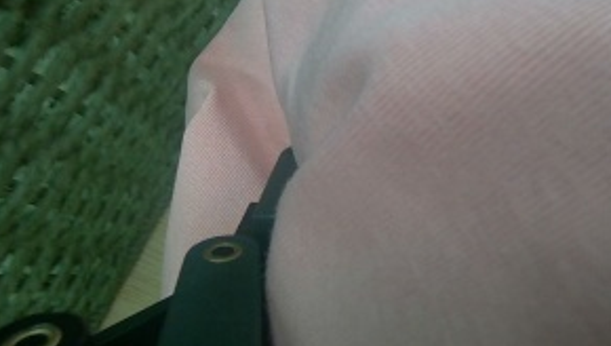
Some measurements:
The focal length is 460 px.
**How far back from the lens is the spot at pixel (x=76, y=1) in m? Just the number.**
0.118

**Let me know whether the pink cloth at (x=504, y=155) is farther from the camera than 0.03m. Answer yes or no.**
yes

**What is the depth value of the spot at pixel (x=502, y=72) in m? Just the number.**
0.059

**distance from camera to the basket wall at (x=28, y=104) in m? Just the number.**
0.119

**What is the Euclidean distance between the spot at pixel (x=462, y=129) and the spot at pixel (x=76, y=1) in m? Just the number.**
0.103

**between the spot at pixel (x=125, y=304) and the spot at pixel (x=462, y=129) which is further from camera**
spot at pixel (x=125, y=304)

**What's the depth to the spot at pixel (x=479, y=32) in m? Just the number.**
0.062

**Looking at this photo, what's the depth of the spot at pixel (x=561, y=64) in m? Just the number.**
0.055

